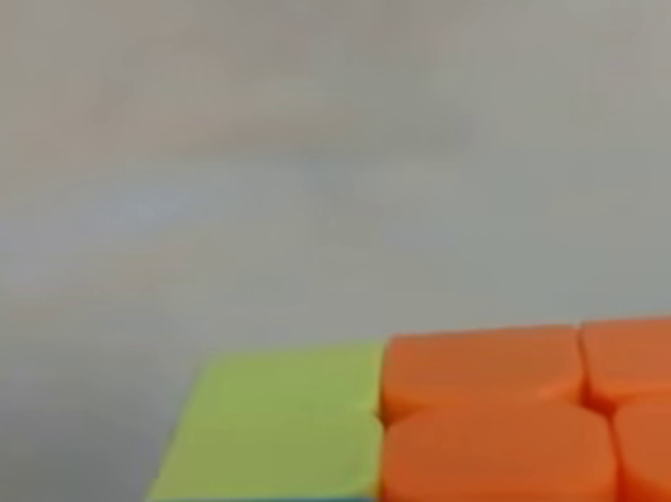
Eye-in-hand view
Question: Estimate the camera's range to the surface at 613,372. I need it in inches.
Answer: 4.6

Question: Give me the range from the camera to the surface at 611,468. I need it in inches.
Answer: 4.0

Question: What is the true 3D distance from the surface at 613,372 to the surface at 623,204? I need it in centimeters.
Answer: 16.6

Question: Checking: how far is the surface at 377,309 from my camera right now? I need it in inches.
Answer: 11.4

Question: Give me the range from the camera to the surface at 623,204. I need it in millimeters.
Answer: 280

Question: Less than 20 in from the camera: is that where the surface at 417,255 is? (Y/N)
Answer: Y

